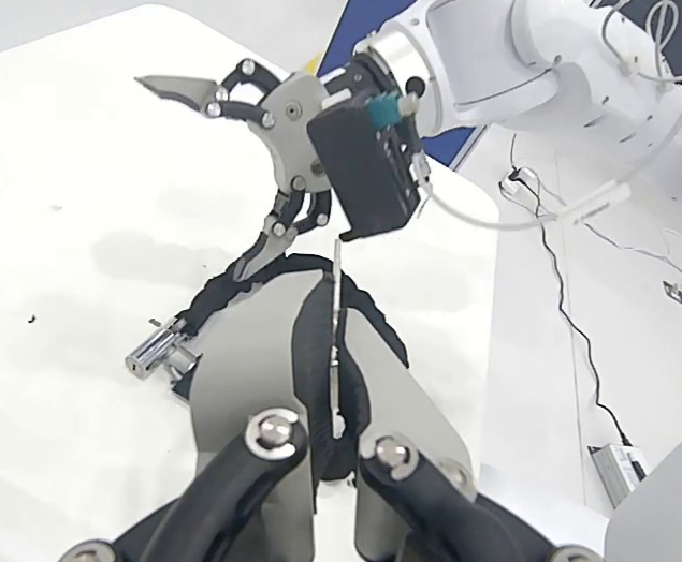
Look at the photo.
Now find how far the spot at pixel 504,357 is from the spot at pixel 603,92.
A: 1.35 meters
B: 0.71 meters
A
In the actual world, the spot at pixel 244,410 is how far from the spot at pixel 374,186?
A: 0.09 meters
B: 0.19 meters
B
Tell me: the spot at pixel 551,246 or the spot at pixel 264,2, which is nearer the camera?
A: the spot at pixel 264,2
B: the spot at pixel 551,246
B
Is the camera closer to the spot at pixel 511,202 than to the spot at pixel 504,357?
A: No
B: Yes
A
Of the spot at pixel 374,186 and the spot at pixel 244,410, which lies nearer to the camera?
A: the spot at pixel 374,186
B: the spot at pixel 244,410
B
